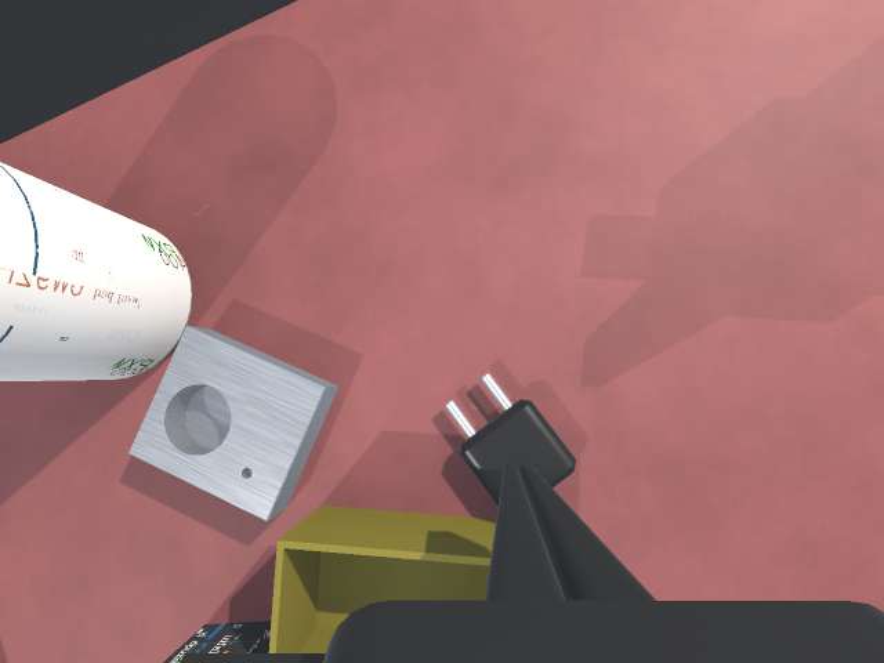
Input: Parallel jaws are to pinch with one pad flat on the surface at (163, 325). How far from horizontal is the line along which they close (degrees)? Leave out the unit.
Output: 0
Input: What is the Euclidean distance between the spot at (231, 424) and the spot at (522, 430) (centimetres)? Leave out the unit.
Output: 12
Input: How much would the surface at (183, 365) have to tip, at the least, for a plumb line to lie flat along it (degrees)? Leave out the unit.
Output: 90
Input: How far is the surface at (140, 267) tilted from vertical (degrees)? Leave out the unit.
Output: 0
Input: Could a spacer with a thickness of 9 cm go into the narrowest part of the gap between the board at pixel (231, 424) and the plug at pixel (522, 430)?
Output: No.
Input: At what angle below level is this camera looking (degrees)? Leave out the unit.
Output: 83
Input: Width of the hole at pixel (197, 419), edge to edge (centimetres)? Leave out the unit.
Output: 3
